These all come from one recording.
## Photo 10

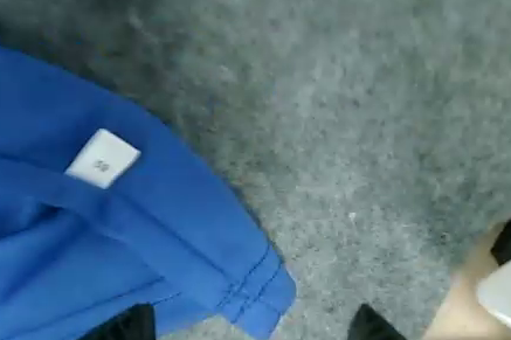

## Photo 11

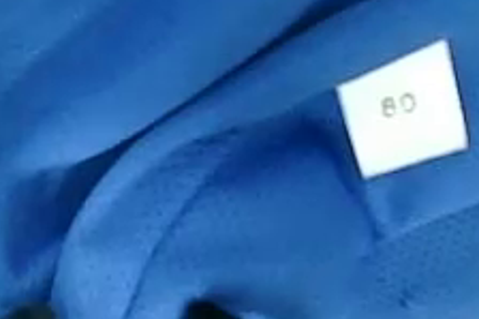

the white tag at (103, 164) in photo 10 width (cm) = 1.3
